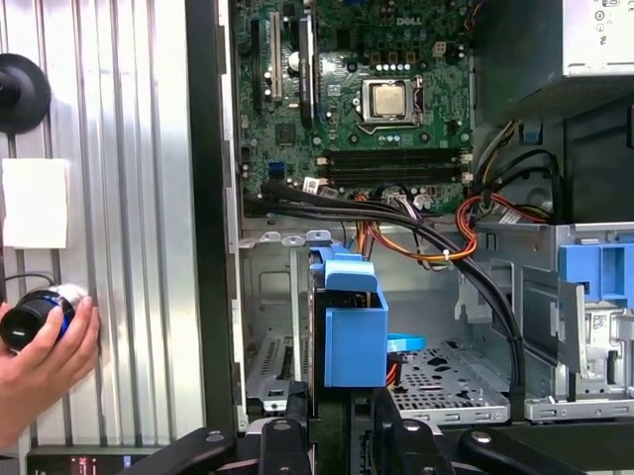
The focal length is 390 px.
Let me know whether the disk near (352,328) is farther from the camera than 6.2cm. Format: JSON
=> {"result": true}
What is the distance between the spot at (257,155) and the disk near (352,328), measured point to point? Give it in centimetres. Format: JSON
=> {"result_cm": 31.9}
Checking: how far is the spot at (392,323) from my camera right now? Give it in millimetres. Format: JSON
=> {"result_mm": 441}
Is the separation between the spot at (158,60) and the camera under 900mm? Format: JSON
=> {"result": true}
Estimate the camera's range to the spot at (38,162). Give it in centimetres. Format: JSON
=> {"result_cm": 42.1}
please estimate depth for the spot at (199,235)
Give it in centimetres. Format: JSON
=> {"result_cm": 25.9}
